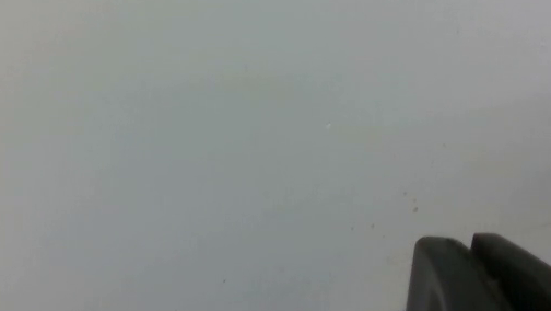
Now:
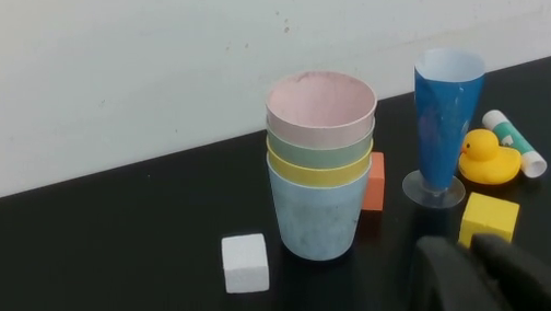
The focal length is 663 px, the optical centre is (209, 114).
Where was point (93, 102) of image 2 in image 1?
[211, 285]
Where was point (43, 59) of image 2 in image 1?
[164, 242]
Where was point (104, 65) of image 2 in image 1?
[223, 247]
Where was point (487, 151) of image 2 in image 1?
out of view
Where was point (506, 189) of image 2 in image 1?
out of view
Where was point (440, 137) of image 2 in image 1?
out of view
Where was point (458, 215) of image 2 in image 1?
out of view
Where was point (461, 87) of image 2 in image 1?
out of view
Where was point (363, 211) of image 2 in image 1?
out of view
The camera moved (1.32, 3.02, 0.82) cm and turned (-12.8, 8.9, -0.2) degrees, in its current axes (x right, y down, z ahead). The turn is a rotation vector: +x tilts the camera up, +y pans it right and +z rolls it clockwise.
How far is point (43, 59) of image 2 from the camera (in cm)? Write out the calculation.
Same point in image 1: (164, 242)
Lens distortion: small
With the camera's turn undone = (164, 242) rotated by (12.8, -8.9, 0.2) degrees = (60, 93)
Disparity in y = 93 − 59 = 34 px
Pixels from centre = 93 − 114 = -21 px
Depth = (focal length × move down − pixels from centre × move ahead) ÷ disparity = (663 × 3.02 − (-21) × 0.82) ÷ 34 = (2002.26 − (-17.22)) ÷ 34 = 2019.48 ÷ 34 = 59.4 cm
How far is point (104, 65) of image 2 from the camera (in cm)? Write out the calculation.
Same point in image 1: (223, 247)
Lens distortion: small
With the camera's turn undone = (223, 247) rotated by (12.8, -8.9, 0.2) degrees = (120, 97)
Disparity in y = 97 − 65 = 32 px
Pixels from centre = 97 − 114 = -17 px
Depth = (focal length × move down − pixels from centre × move ahead) ÷ disparity = (663 × 3.02 − (-17) × 0.82) ÷ 32 = (2002.26 − (-13.94)) ÷ 32 = 2016.2 ÷ 32 = 63.0 cm
